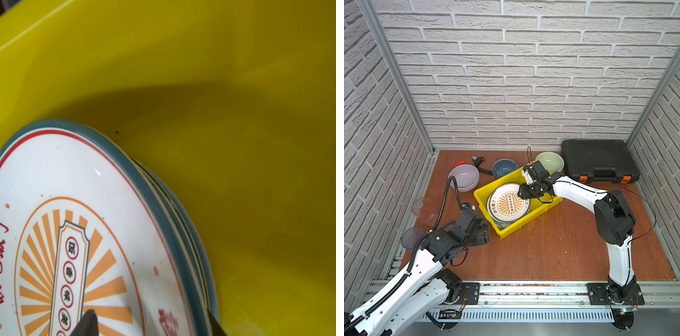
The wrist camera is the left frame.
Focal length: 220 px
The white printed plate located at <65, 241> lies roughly 67 millimeters from the fingertips.
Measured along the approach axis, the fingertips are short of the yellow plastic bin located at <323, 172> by 49 millimeters.
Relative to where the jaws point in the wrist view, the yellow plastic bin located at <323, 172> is 43 millimeters up.
